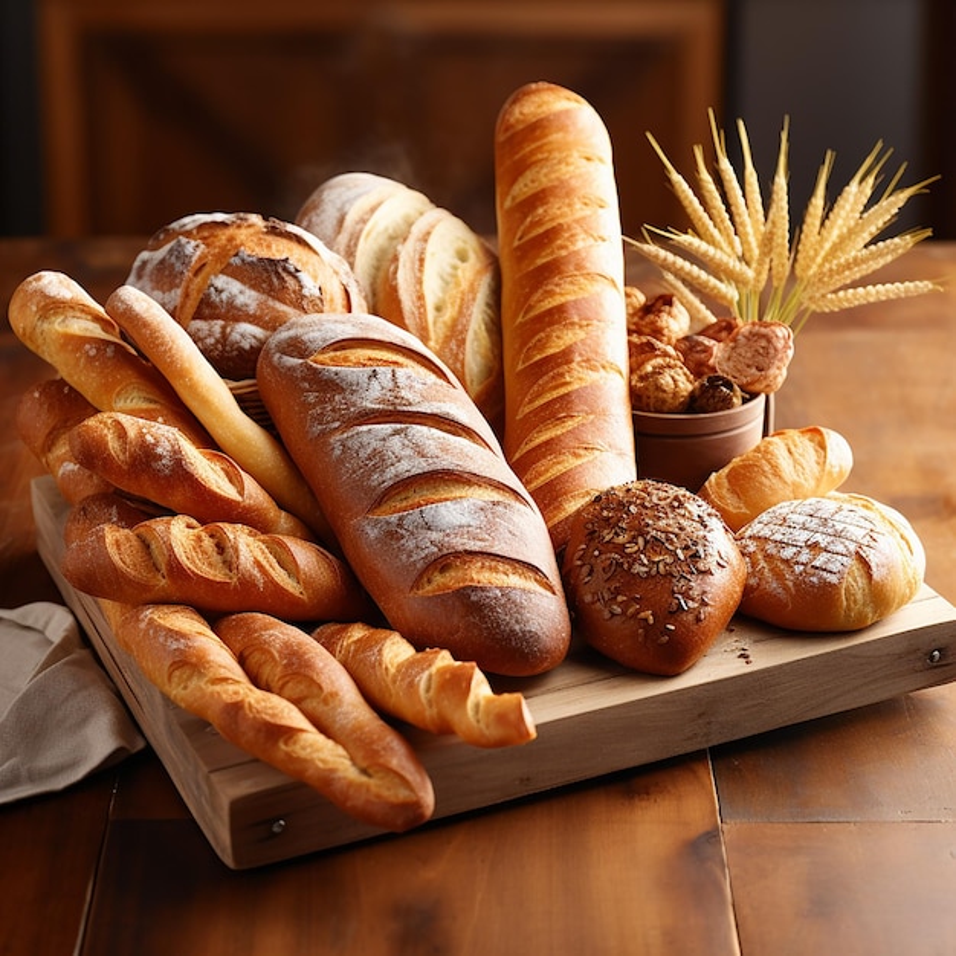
<question>Can I get the width of the floured bread loaf near (417, 490)? Measure in m.</question>
<answer>Looks like 0.11 meters.</answer>
<question>For a two-finger grasp, how wide is the crusty baguette crust near (559, 303)? Measure in m.</question>
<answer>roughly 0.08 meters</answer>
<question>Width of the dark seeded bread roll near (651, 576) please. Measure in m.</question>
<answer>0.10 meters or so.</answer>
<question>So how long's the floured bread loaf near (417, 490)? Measure in m.</question>
<answer>My estimate is 0.26 meters.</answer>
<question>Depth estimate for the floured bread loaf near (417, 490), please. Measure in m.</question>
<answer>Roughly 1.31 meters from the viewpoint.</answer>
<question>Sanity check: how long is the round rustic loaf near (242, 283) really? Measure in m.</question>
<answer>About 0.16 meters, I think.</answer>
